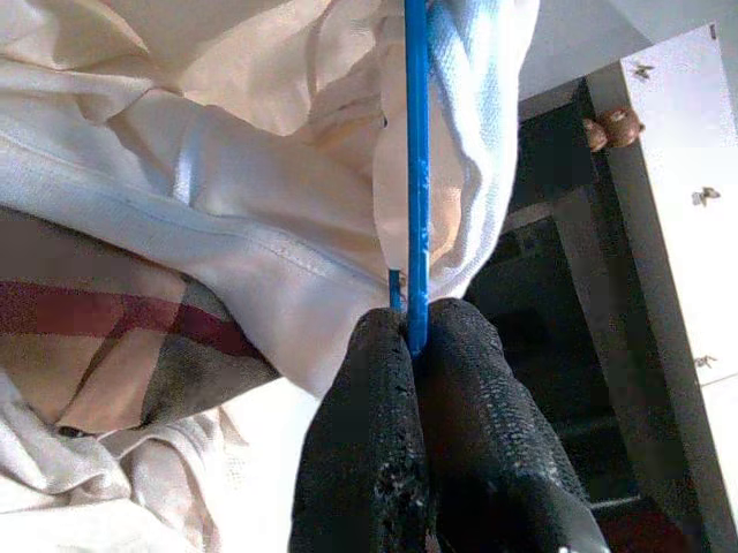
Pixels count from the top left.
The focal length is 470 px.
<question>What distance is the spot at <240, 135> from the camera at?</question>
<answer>17.5 centimetres</answer>
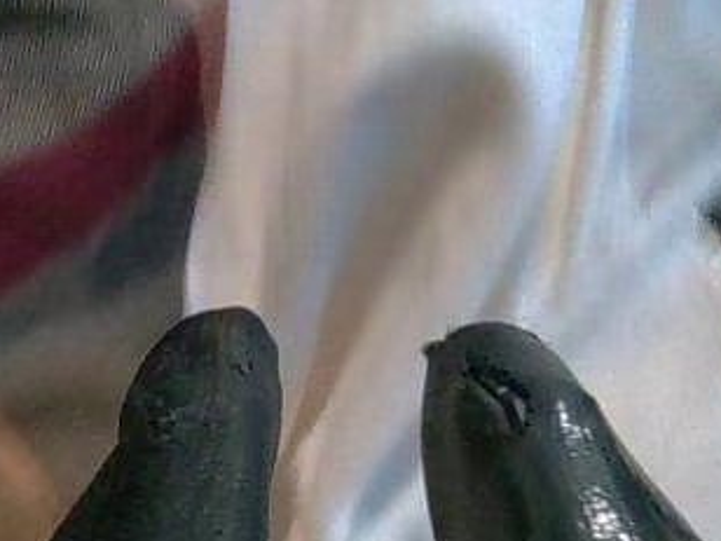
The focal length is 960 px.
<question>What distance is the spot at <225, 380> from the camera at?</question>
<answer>8.2 centimetres</answer>
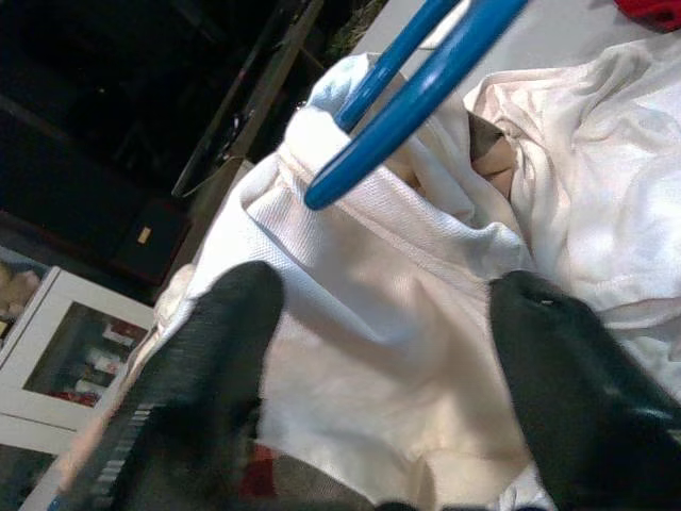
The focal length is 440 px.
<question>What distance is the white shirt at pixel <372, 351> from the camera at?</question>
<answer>14.7 centimetres</answer>
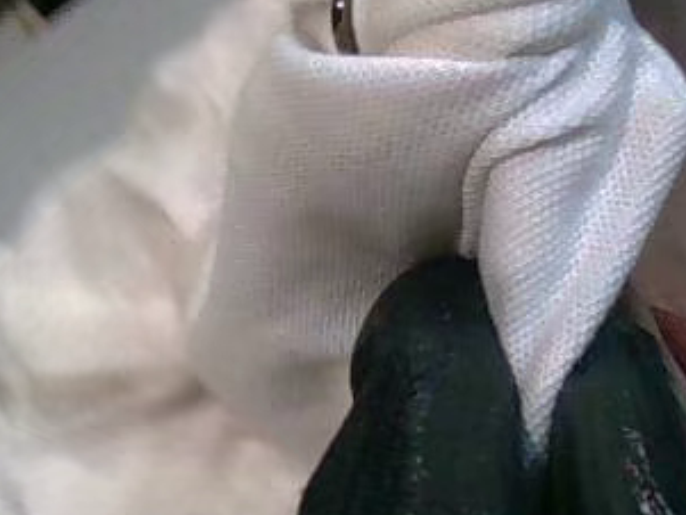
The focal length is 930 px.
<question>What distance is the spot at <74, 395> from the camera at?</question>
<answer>32.0 centimetres</answer>
